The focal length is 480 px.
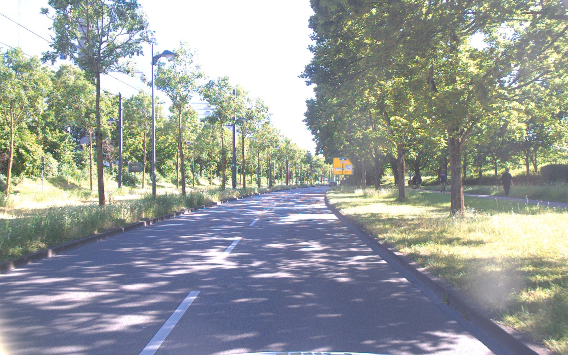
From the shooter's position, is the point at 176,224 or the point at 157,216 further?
the point at 157,216

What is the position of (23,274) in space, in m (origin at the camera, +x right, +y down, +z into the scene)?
(-4.19, 1.50, 7.55)

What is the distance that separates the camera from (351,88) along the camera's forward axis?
2341cm

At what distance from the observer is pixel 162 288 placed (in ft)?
21.6

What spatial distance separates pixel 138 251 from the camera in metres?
9.83

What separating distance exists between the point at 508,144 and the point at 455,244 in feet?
133

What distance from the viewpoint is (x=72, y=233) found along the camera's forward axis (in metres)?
10.7

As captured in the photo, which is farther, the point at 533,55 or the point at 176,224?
the point at 176,224

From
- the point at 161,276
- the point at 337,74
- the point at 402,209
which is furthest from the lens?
the point at 402,209

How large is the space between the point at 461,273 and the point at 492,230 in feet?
18.2

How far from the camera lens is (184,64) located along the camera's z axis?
2517 centimetres

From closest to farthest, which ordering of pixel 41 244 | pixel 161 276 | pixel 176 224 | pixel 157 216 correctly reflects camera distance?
pixel 161 276, pixel 41 244, pixel 176 224, pixel 157 216

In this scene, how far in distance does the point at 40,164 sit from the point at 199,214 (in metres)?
36.6

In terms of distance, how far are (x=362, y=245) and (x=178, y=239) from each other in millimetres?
4552

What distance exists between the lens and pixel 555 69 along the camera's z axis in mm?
11295

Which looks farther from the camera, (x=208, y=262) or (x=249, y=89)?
(x=249, y=89)

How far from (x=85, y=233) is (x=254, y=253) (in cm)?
432

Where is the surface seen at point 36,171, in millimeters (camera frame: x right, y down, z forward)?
(-25679, -286, 48614)

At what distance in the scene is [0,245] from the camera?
7997 millimetres

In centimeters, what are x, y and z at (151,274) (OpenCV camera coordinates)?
(-215, 149, 751)

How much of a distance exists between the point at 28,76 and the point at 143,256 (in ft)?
71.3

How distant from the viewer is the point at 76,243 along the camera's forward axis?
33.4ft

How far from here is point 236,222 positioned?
53.3 feet
